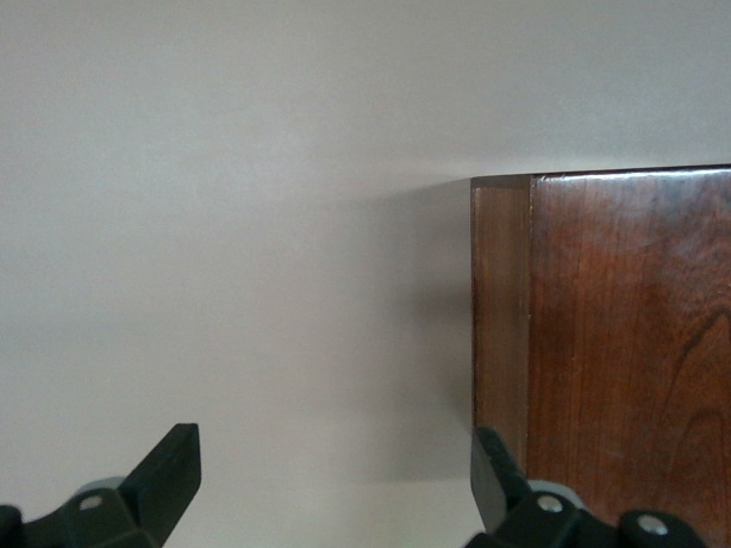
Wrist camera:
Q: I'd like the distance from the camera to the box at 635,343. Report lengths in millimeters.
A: Its depth is about 378mm.
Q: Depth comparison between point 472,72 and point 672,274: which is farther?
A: It's point 472,72.
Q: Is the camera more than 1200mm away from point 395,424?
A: no
